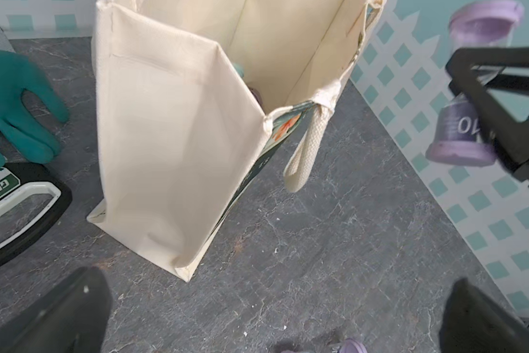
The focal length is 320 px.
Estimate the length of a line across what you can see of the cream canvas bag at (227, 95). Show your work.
True size ≈ 14.9 cm
Edges: (94, 37), (321, 136)
Size in pixels = √((321 − 94)² + (136 − 37)²) = 248 px
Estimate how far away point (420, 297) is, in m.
0.52
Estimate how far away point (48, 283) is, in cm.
33.5
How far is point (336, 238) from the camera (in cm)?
49.7
